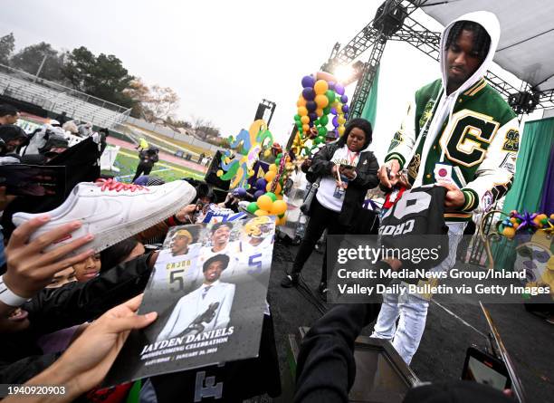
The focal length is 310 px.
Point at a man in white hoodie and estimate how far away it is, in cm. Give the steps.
Pixel: (451, 152)
Endpoints: (405, 359), (486, 14)
Apparent span = √((486 − 405)² + (359 − 14)²) = 354 px
Actual span ≈ 186.3 cm
Depth = focal length × actual span / apparent span = 310 × 186.3 / 354 = 163.1 cm
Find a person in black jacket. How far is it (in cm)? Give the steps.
Pixel: (337, 191)
Endpoints: (293, 285), (364, 119)
Apparent span = √((364 − 293)² + (285 − 119)²) = 181 px
Actual span ≈ 158.2 cm
Depth = focal length × actual span / apparent span = 310 × 158.2 / 181 = 271.0 cm
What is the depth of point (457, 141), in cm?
164.6
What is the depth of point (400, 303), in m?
1.81
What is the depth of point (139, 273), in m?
1.11
